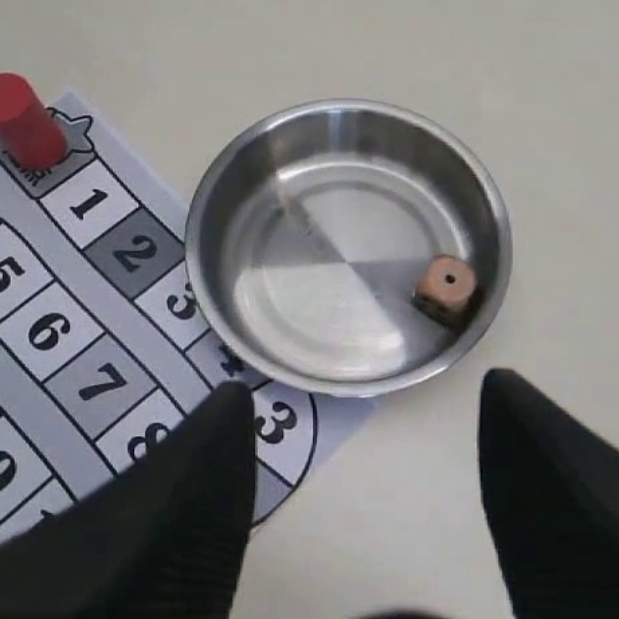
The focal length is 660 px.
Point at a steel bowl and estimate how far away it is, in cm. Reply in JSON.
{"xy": [322, 212], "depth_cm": 42.1}
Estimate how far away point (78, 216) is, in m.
0.416
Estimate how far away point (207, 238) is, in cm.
37.9
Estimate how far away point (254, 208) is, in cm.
41.6
